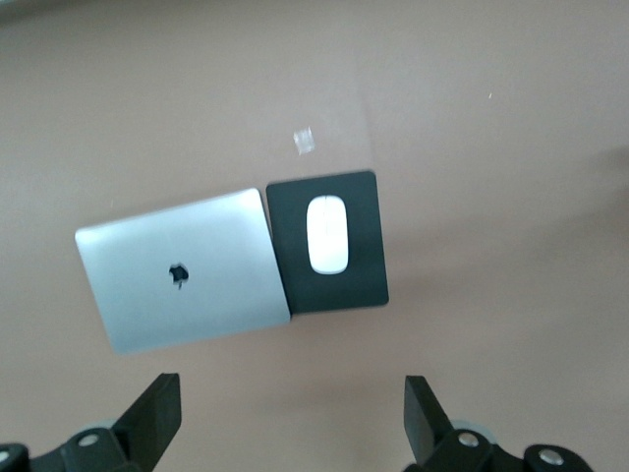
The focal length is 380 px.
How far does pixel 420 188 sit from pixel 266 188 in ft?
0.734

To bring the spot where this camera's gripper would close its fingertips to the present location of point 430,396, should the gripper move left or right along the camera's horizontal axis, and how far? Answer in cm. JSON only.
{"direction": "right", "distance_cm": 4.9}

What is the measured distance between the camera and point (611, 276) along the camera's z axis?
549mm

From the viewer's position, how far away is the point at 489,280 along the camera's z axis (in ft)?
1.851

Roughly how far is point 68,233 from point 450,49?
2.084ft

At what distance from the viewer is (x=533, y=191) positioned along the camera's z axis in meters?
0.537

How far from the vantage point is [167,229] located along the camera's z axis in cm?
58.0

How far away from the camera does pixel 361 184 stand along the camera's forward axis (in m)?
0.554

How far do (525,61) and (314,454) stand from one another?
0.680m

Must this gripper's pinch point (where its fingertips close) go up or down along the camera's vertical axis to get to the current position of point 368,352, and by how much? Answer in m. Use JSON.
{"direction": "down", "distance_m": 0.114}

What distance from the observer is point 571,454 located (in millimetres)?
94

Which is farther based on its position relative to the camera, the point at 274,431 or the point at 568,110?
the point at 274,431

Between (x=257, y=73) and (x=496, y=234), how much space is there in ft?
1.361

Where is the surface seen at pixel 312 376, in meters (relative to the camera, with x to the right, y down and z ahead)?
(-0.009, 0.219, 0.614)

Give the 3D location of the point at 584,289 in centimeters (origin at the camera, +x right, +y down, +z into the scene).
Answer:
(39.2, 7.3, 55.5)

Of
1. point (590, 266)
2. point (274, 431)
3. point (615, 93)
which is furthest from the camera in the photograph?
point (274, 431)

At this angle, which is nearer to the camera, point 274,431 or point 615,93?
point 615,93

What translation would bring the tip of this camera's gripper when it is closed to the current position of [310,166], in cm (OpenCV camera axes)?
(-0.1, -16.9, 39.1)

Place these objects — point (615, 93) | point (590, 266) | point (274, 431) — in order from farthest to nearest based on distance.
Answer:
1. point (274, 431)
2. point (590, 266)
3. point (615, 93)

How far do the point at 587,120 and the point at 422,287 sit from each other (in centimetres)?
32.1

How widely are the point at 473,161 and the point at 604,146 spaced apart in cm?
17.7

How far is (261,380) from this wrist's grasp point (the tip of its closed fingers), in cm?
49.4

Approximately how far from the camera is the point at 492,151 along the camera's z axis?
1.744 ft

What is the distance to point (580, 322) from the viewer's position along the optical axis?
22.22 inches

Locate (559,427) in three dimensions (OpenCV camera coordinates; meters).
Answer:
(0.383, 0.295, 0.596)

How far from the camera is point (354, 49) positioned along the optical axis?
1.711 feet
